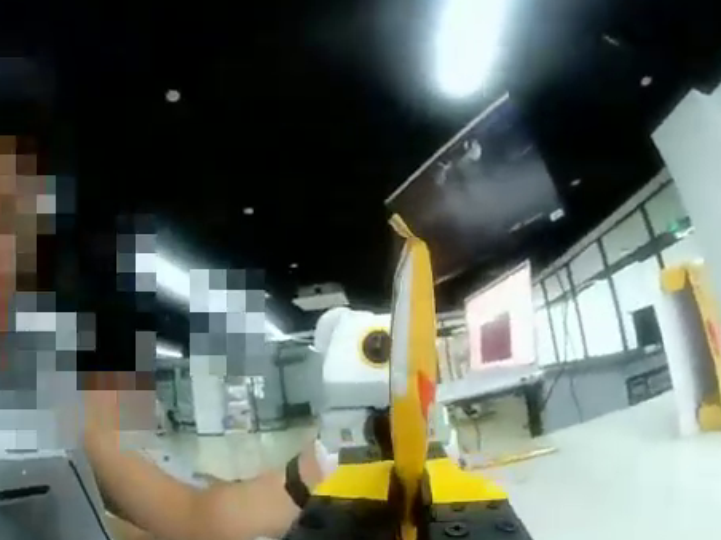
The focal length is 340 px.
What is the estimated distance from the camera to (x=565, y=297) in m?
4.636

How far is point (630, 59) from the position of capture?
146.1cm

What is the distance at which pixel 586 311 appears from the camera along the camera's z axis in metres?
4.217

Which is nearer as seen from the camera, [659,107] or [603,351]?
[659,107]

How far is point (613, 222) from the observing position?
11.567 ft

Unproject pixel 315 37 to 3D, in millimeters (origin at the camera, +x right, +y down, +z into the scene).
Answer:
(-309, -1332, 1581)

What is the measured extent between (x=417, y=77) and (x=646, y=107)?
6.505 feet

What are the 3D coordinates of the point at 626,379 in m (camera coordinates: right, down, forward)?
(1.622, 0.649, 1.523)

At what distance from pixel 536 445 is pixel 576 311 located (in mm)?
4927

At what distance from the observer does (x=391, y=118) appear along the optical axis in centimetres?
226.9

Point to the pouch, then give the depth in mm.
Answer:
[410, 356], 90 mm

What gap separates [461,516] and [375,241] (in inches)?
156.75

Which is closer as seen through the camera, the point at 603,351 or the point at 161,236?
the point at 161,236

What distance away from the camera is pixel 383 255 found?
4.386 m

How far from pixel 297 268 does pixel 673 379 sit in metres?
4.336

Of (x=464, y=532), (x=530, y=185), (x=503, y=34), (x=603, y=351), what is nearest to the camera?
(x=464, y=532)

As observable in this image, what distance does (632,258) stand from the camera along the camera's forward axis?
3216mm

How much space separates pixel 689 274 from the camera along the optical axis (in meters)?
0.281
